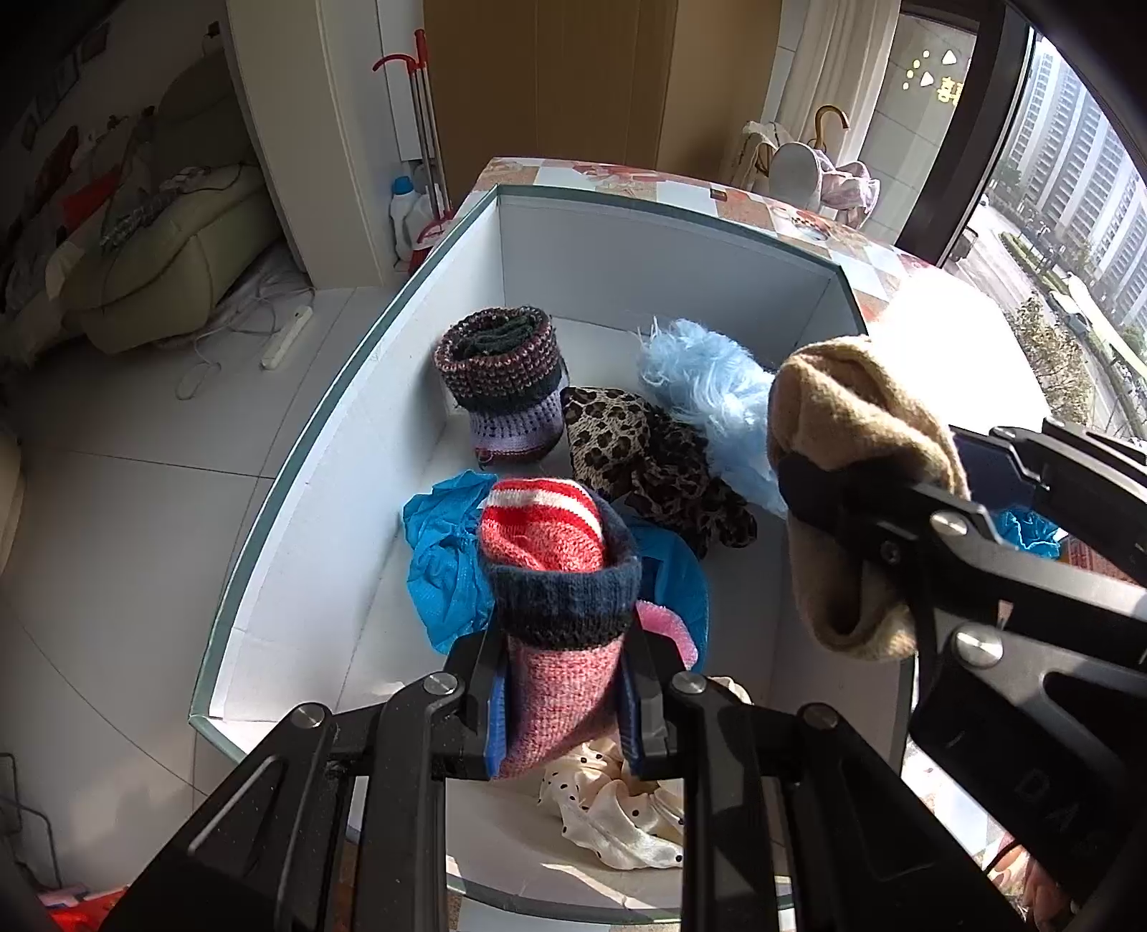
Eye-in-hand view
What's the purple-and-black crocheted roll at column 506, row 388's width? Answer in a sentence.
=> It measures about 5.4 cm.
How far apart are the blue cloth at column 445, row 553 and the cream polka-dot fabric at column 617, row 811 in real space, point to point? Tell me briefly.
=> Straight line: 12.2 cm.
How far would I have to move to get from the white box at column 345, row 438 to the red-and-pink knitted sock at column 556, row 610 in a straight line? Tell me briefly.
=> Around 10.7 cm.
